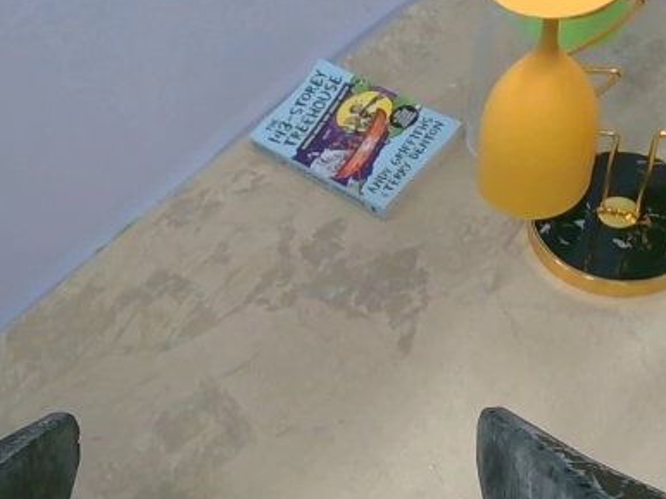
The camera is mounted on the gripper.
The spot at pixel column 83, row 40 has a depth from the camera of 628 mm.
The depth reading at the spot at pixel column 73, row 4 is 607 mm.
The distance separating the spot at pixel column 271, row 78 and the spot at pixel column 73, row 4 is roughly 262 mm.
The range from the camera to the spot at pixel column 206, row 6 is 705 mm.
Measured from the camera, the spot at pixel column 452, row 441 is 535 mm away.
